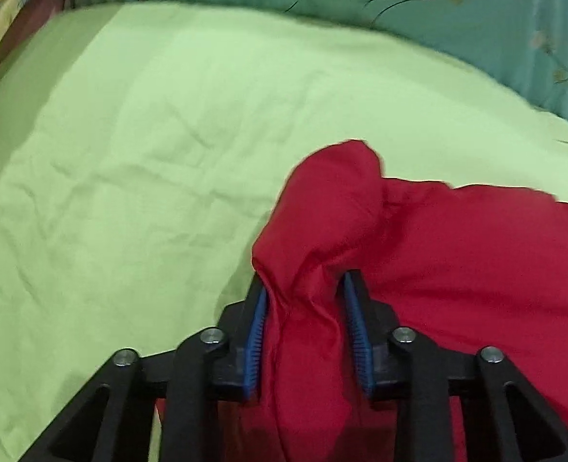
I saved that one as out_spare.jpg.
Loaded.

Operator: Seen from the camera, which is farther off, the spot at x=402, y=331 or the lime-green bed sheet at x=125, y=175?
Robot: The lime-green bed sheet at x=125, y=175
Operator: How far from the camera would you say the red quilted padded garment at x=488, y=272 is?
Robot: 10.0cm
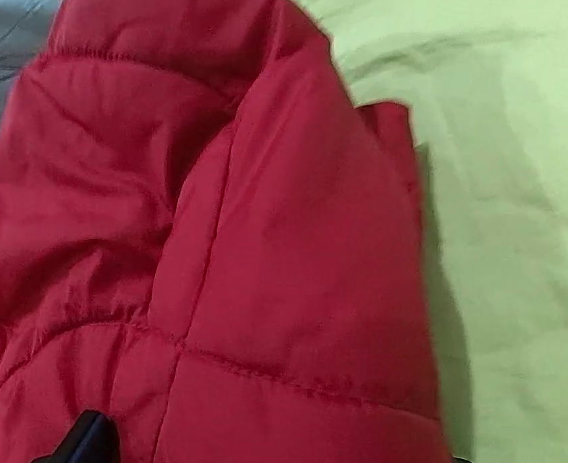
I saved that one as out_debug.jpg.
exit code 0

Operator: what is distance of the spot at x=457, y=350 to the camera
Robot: 10.8cm
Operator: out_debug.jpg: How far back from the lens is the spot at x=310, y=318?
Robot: 8.5cm
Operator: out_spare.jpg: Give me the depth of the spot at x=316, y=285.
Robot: 10.0cm
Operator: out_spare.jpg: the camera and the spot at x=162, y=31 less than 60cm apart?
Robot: Yes
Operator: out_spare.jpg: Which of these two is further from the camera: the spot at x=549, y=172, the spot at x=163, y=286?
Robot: The spot at x=549, y=172
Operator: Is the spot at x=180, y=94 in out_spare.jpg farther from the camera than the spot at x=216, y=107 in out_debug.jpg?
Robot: Yes
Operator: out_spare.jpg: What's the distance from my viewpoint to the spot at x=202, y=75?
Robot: 23.9cm
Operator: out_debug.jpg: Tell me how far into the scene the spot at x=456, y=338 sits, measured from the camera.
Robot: 11.0cm
